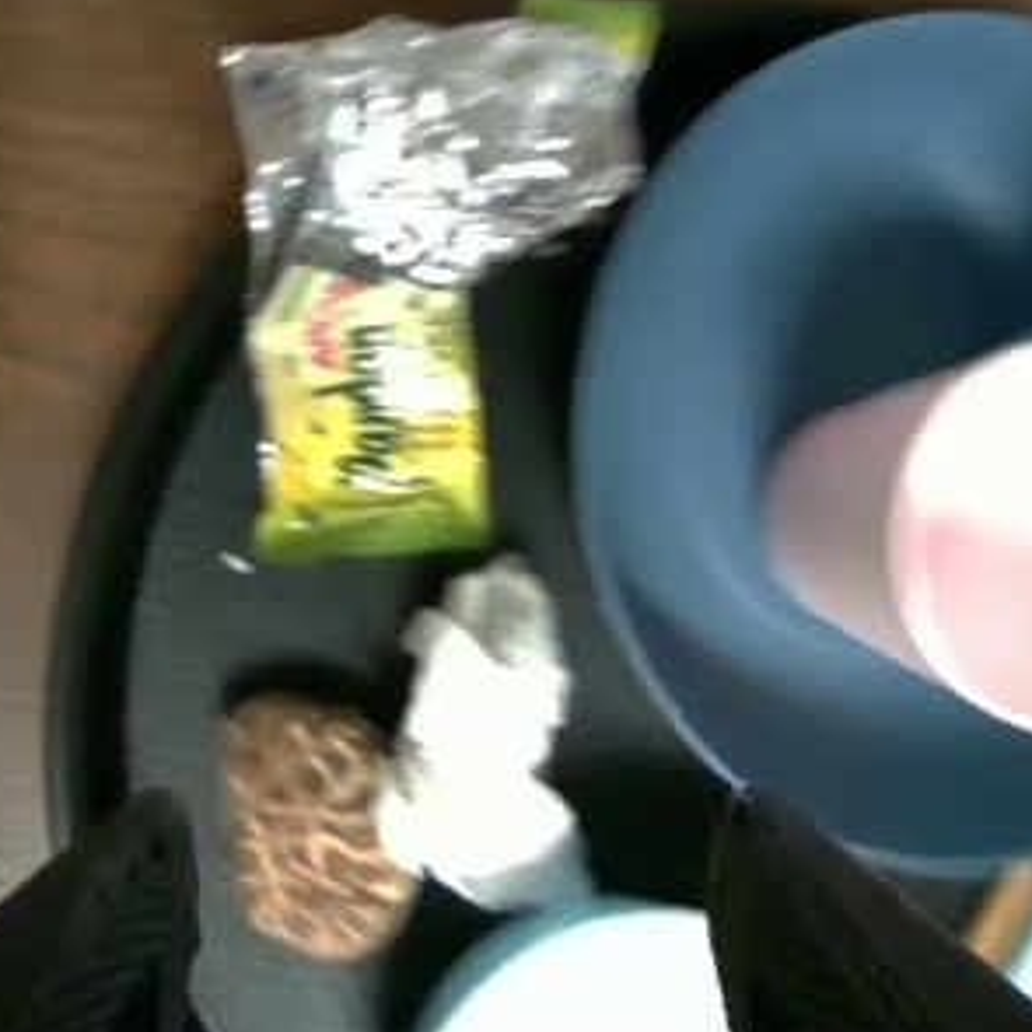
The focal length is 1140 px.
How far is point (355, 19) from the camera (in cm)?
29.1
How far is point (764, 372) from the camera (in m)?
0.303
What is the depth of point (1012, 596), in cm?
22.7
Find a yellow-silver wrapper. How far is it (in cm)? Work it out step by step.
Location: (379, 274)
Opposite edges: (429, 26), (467, 546)
Size in pixels = √((467 - 429)² + (546 - 26)²) = 521 px
Physical size ≈ 12.3 cm
Depth = focal length × physical size / size in pixels = 1140 × 12.3 / 521 = 26.9 cm
